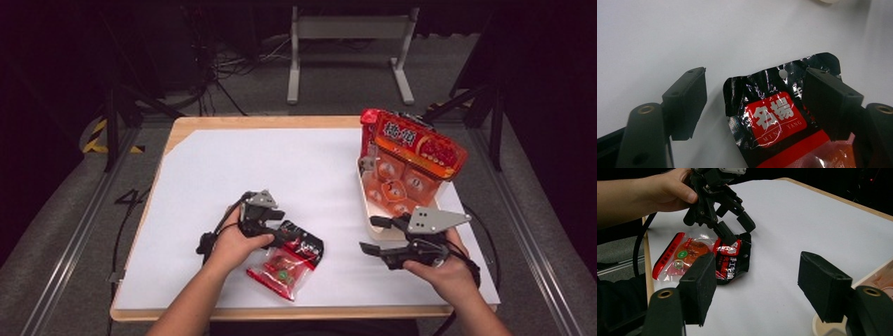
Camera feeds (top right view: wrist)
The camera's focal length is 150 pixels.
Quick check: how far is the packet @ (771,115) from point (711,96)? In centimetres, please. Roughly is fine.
approx 5 centimetres
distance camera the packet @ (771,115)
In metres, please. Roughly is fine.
I'd say 0.11 metres.
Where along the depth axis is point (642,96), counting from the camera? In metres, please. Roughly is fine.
Roughly 0.11 metres.
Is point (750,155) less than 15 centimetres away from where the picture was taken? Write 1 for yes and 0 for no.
1
